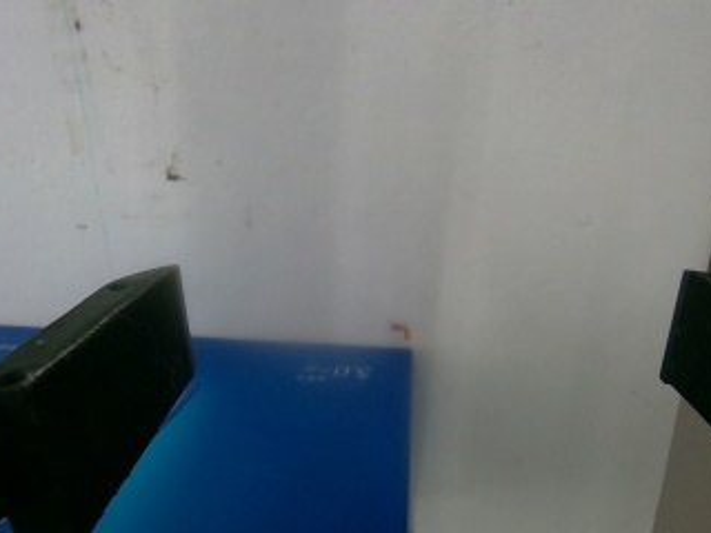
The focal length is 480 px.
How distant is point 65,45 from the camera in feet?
0.744

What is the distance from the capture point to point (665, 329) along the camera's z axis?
23.3 cm

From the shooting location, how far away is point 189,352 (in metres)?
0.096

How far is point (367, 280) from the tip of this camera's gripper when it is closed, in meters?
0.131

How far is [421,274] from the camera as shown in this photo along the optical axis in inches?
9.42

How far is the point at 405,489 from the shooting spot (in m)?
0.158

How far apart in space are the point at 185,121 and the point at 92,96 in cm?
4.6

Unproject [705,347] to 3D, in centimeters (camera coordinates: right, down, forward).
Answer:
(6.1, 1.4, 8.1)

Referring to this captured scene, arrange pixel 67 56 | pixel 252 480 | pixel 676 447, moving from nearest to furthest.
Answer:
pixel 252 480 < pixel 67 56 < pixel 676 447

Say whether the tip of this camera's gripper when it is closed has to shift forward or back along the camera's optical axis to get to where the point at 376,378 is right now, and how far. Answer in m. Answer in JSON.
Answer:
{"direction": "forward", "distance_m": 0.109}

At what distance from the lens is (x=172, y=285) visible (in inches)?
3.50

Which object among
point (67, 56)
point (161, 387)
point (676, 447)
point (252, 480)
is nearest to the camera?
point (161, 387)

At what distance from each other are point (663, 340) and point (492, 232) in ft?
0.344

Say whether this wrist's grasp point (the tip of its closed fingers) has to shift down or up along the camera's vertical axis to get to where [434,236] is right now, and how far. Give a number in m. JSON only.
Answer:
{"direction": "up", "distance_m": 0.022}

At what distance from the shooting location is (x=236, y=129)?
0.229 m

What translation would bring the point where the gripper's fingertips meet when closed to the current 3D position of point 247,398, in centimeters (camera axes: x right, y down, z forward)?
(-6.0, 4.9, 9.4)

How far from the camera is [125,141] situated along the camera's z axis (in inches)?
9.32

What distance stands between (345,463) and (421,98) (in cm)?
15.5

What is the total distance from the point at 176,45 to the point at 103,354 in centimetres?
19.3

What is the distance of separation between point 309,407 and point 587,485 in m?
0.175

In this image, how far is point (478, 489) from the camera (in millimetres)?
273

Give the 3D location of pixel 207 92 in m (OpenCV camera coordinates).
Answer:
(-0.068, -0.080, 0.226)

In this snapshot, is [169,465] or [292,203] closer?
[169,465]

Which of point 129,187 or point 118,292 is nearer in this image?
point 118,292

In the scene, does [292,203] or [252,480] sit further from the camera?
[292,203]

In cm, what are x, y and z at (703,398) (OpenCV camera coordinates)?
(6.2, 2.4, 8.2)

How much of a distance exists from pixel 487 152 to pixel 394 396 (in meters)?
0.118
